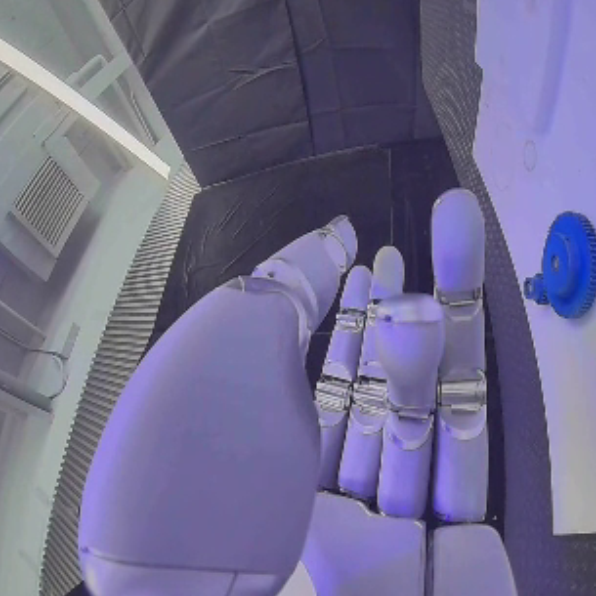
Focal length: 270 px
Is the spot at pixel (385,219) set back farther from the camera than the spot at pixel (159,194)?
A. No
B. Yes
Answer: A
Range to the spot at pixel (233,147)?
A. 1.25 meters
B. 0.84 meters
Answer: A
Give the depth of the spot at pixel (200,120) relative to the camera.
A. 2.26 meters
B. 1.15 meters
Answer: B
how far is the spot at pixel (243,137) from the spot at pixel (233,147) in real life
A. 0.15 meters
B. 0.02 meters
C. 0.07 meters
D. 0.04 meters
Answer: C
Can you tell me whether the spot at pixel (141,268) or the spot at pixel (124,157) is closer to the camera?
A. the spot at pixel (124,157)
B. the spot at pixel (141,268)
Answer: B
